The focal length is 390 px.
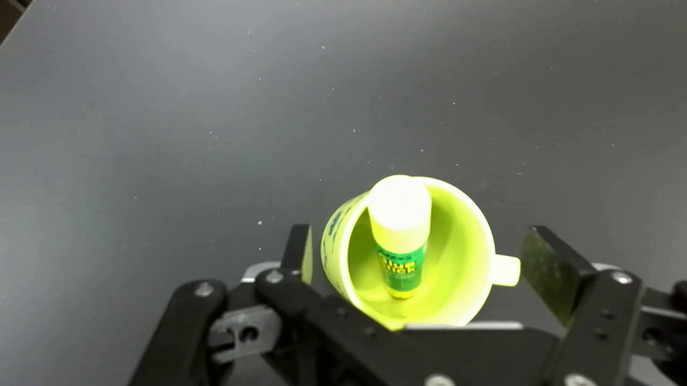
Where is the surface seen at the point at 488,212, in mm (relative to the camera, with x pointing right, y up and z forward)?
(119, -15, 326)

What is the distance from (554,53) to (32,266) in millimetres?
438

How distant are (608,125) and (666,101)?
0.07 m

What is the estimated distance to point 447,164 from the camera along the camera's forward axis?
1.058 feet

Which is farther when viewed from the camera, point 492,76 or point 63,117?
point 492,76

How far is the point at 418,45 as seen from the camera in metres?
0.33

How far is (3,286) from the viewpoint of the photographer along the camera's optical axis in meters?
0.26

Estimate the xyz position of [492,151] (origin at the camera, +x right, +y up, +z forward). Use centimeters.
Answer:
(12.4, 3.6, 33.1)

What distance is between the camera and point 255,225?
0.947 ft

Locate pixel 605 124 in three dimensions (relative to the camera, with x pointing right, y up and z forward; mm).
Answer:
(234, 64, 355)

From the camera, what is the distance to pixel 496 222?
327 millimetres

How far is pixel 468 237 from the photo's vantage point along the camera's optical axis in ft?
0.71

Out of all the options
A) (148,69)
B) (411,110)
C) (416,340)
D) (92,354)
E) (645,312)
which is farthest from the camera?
(411,110)

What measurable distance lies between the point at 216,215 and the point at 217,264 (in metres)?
0.04

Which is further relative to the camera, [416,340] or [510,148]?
[510,148]

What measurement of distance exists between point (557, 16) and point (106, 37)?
1.219 ft

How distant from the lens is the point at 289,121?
0.985ft

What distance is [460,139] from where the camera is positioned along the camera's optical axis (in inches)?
12.87

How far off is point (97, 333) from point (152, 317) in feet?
0.11

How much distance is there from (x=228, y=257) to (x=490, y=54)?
0.27 metres

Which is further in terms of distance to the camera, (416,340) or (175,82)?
(175,82)

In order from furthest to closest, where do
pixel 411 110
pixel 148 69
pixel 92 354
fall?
pixel 411 110 → pixel 148 69 → pixel 92 354

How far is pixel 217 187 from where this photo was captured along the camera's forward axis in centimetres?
28.6
